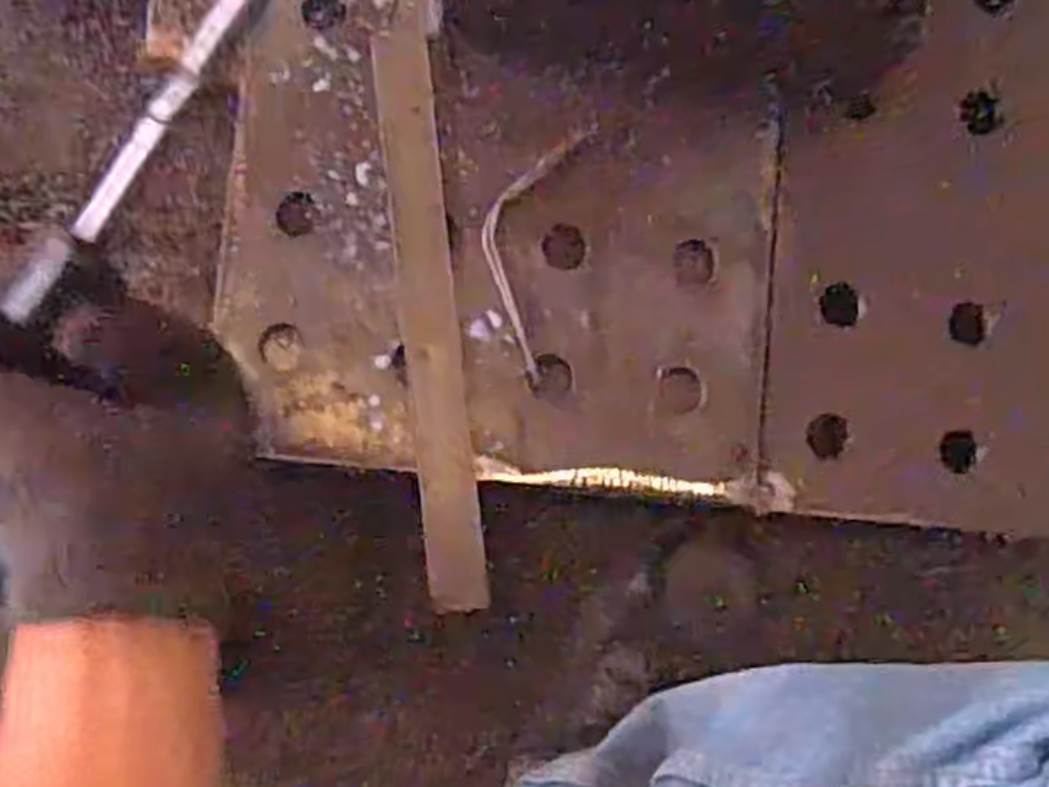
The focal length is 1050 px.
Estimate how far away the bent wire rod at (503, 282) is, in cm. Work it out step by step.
Endpoints: (592, 124), (531, 382)
Physical size ~ 14.7 cm
Apparent size = sqrt((592 - 531)**2 + (382 - 124)**2) = 265 px
Depth = focal length * physical size / apparent size = 1050 * 14.7 / 265 = 58.2 cm
